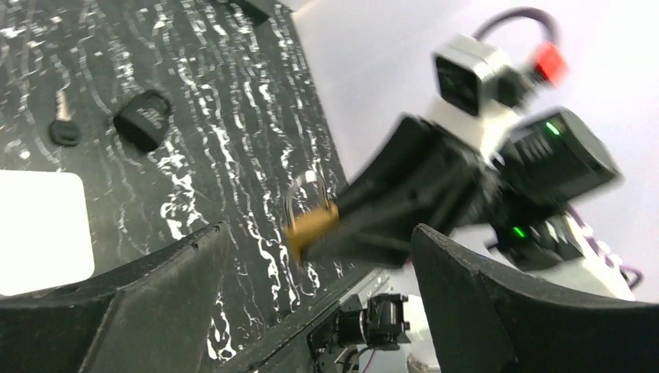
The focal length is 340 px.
Moving the black padlock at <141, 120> away from the photo's centre by pulling: which side is the puller on, left or right?
left
Should a hand pushing the key at <64, 134> toward the gripper rest on its left side, camera's view?
yes
From the camera's view, which way, left or right, would the gripper need to slide to meet the key at <64, 134>?
left
